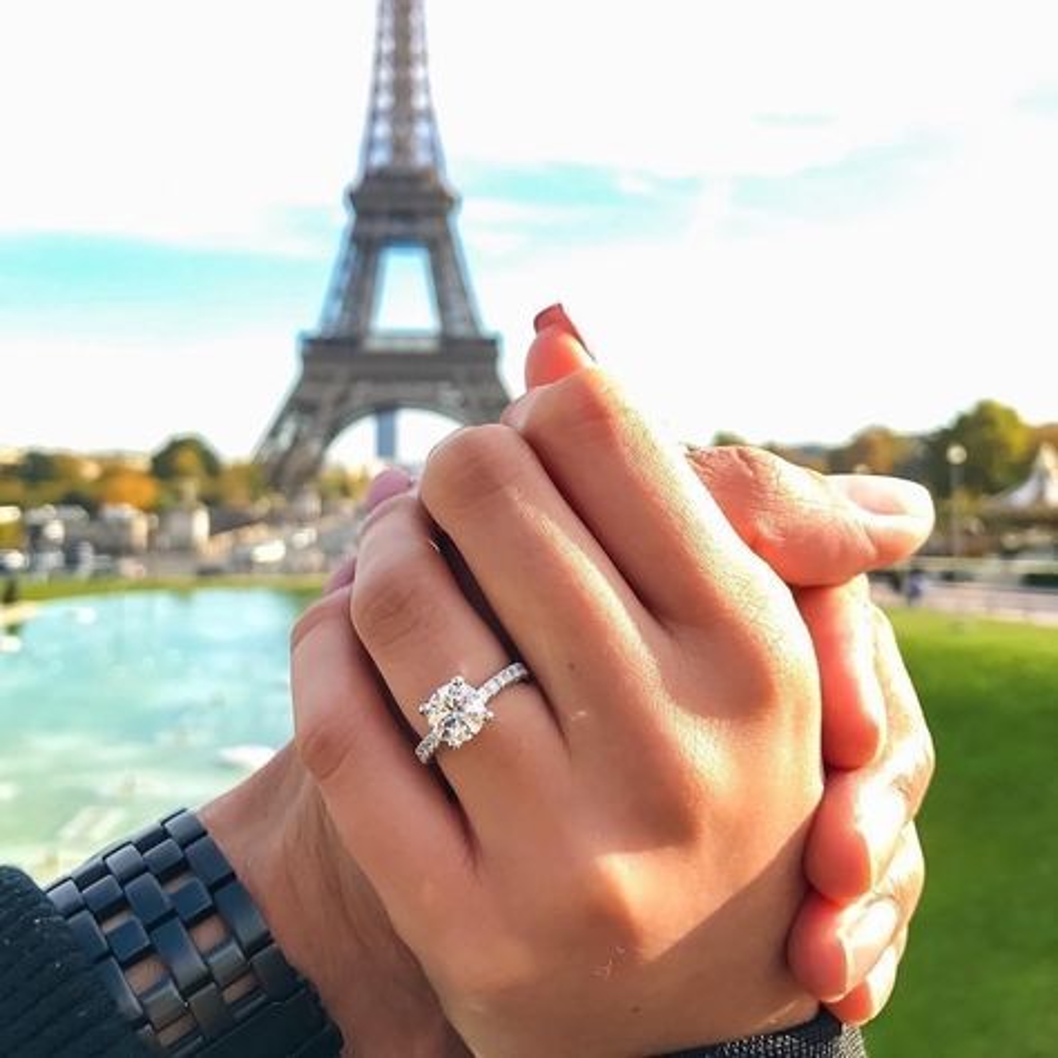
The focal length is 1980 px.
real distance the pave diamond band at x=463, y=710 to the spot at pixel x=710, y=800: 0.038 m
depth at the spot at pixel x=710, y=800: 0.282 m
the spot at pixel x=612, y=610 z-depth: 0.281 m
camera depth of the pave diamond band at x=463, y=710: 0.279 m
camera range to the spot at pixel x=833, y=862: 0.296 m
the spot at pixel x=418, y=869 observed depth: 0.284 m
straight-line distance the spot at pixel x=418, y=869 to the spot at pixel x=833, y=862: 0.062 m
